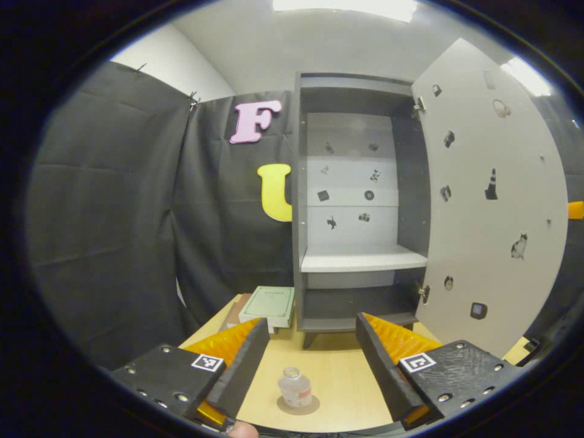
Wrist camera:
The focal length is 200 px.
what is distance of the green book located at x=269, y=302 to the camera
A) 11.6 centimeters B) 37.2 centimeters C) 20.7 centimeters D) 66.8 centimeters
D
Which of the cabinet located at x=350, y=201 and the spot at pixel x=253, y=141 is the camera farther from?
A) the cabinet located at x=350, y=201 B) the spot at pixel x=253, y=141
B
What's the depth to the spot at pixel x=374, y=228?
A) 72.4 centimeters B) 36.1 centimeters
A
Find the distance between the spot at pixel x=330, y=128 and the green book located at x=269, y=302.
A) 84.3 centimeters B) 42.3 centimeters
A
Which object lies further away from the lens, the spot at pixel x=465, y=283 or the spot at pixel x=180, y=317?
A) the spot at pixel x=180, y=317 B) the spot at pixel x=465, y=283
A
